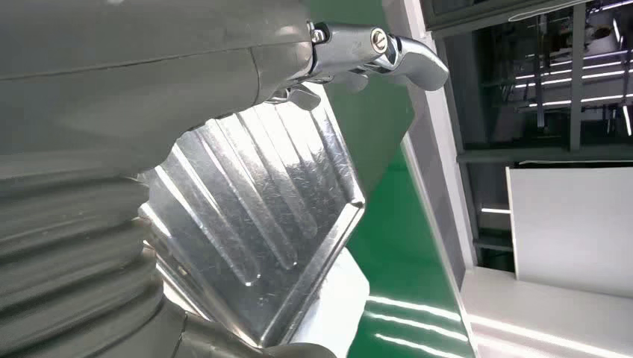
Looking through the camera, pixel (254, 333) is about 0.30 m away.
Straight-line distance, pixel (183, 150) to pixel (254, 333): 0.18 m.
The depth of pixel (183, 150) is 0.24 m.
